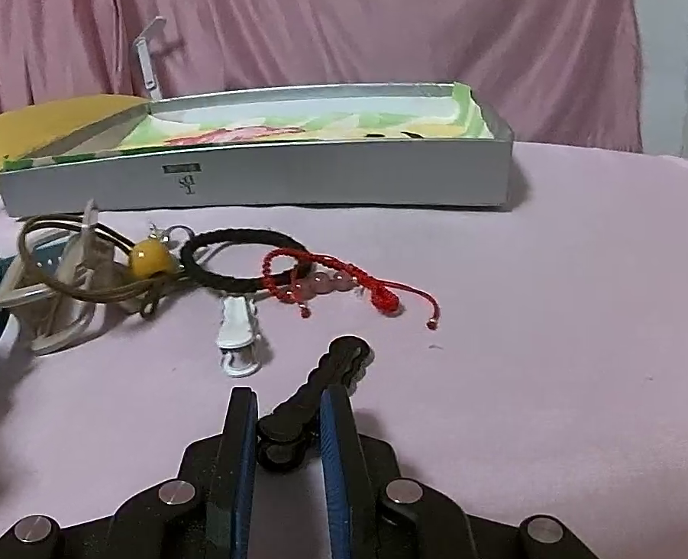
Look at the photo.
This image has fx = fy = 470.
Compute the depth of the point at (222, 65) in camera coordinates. Its depth is about 137.8 centimetres.
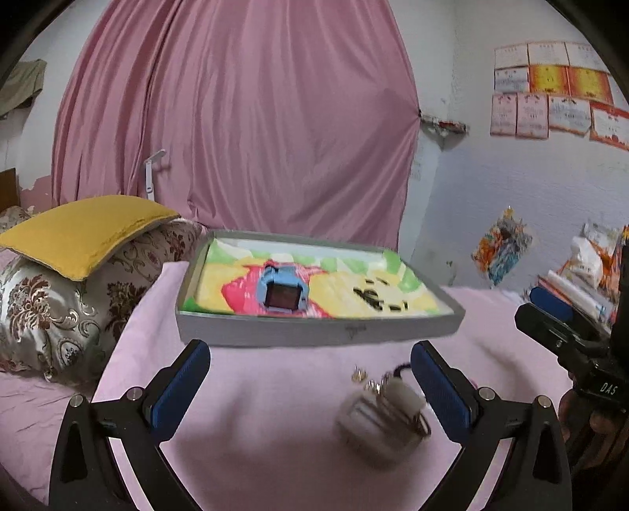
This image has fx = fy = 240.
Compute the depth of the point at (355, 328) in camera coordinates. Its depth is about 22.7 centimetres.
